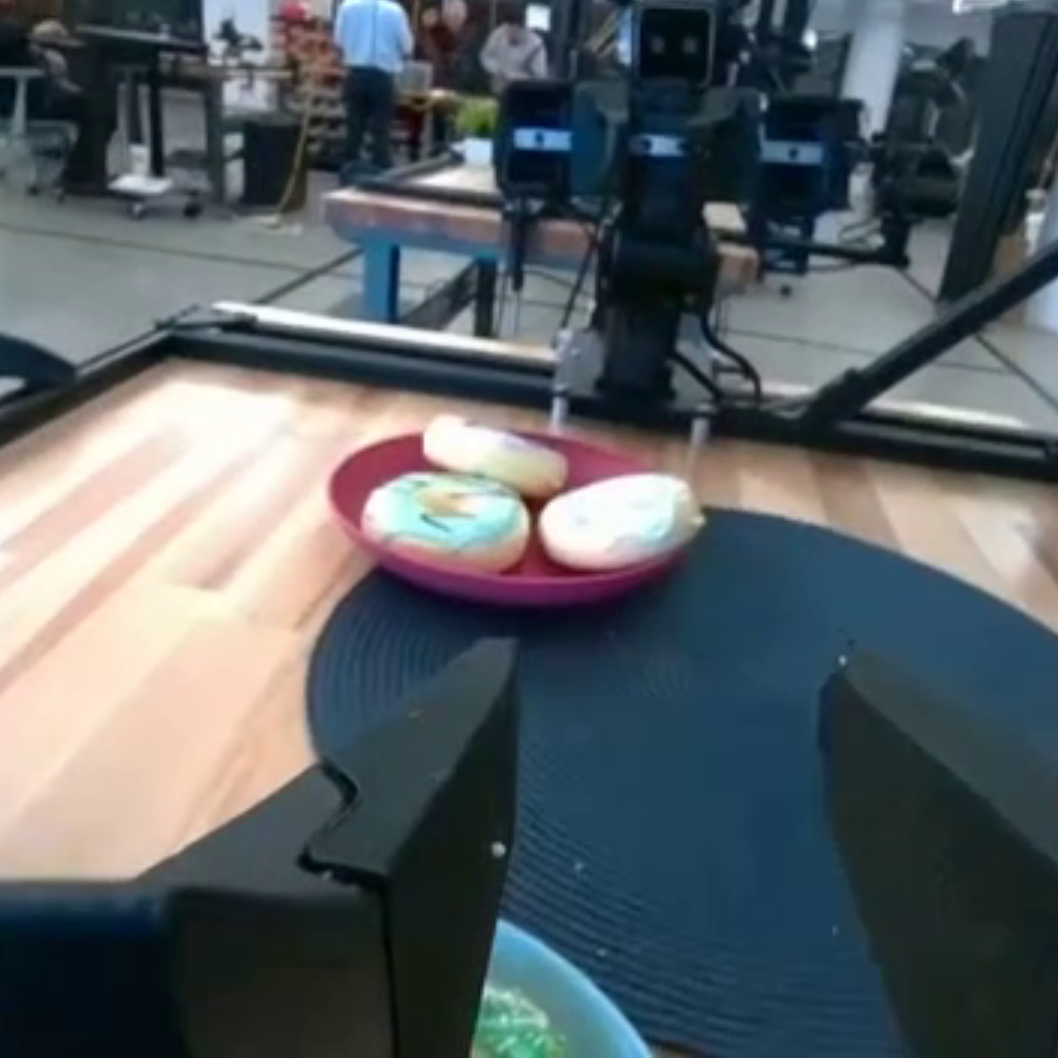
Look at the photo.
Which should a helper touch first if told to work through the objects from right to left in this photo, the cream donut at (449, 518) or the small yellow donut at (629, 518)? Return JSON.
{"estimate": "the small yellow donut"}
Is the small yellow donut at (629, 518)'s pixel column index in the image higher than the cream donut at (449, 518)'s? Return JSON.
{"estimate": "yes"}
